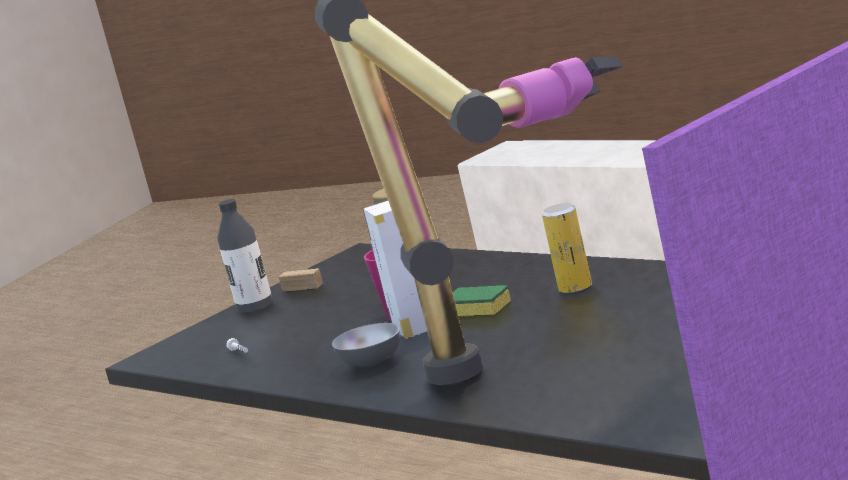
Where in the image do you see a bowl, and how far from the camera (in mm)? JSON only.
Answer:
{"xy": [367, 344], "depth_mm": 2822}

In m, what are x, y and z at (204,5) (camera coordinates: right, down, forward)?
(-0.891, -0.952, 7.545)

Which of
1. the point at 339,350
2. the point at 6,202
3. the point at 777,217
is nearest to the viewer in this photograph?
the point at 777,217

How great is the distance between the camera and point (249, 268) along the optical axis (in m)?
3.17

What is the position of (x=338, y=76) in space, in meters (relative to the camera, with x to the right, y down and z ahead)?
(-0.338, -0.647, 7.359)

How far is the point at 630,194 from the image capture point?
418.4 centimetres

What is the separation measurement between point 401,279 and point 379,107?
40.0 cm

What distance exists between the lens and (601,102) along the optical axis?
6852 mm

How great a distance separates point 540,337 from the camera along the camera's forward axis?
8.906 feet

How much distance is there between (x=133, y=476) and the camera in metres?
4.92

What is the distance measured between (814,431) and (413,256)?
60.6 centimetres

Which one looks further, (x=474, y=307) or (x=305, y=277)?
(x=305, y=277)

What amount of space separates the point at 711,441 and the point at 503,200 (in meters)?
2.37

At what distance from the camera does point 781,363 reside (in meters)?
2.22

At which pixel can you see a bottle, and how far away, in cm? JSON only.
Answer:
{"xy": [242, 260], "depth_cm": 315.9}

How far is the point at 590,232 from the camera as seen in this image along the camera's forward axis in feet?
14.16

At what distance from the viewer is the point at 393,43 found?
2455mm

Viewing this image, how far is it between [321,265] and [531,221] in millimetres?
1172

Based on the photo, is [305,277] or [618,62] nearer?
[618,62]
